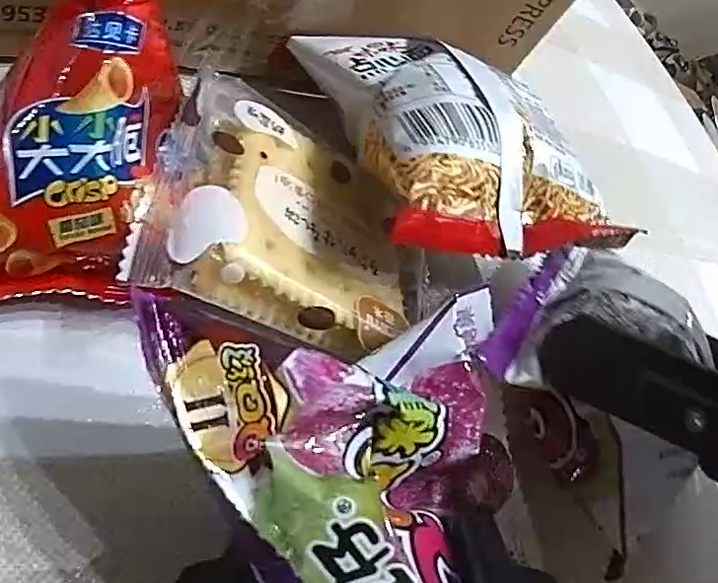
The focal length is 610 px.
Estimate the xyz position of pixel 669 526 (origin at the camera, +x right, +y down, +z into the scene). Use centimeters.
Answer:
(8.8, 6.4, 14.6)

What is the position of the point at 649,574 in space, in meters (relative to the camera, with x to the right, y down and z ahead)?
(0.077, 0.072, 0.134)

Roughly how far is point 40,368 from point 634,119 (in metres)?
0.28

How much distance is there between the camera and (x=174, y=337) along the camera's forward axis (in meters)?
0.09

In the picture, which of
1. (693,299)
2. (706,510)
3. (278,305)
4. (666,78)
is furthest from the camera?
(666,78)

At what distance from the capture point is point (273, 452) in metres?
0.09

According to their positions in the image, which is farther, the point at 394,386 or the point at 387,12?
the point at 387,12

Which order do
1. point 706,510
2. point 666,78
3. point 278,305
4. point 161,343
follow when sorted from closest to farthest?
point 161,343
point 278,305
point 706,510
point 666,78

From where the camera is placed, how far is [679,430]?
0.10 meters

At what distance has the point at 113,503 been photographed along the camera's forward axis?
95mm

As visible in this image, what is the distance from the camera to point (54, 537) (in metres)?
0.09

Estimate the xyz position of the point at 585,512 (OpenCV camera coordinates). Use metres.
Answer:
(0.056, 0.053, 0.136)

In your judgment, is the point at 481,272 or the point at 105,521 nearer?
the point at 105,521

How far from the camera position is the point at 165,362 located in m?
0.08

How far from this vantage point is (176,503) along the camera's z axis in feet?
0.33

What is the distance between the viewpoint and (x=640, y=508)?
122 millimetres

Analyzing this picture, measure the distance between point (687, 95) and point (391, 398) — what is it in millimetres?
1530

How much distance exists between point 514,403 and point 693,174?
8.33 inches

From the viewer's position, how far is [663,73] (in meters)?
0.35

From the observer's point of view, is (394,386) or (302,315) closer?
(394,386)

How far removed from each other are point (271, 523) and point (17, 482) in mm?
47

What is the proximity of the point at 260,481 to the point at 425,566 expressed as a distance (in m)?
0.03

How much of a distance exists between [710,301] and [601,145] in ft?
0.26
